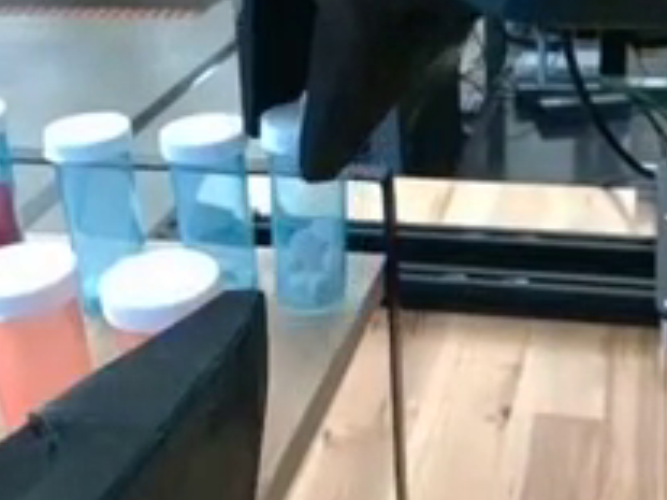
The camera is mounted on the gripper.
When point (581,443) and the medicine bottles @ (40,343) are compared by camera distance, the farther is point (581,443).
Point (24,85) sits 365.0 centimeters from the camera.
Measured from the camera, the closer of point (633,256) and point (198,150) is point (198,150).
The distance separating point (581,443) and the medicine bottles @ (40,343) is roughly 32.1 centimeters.
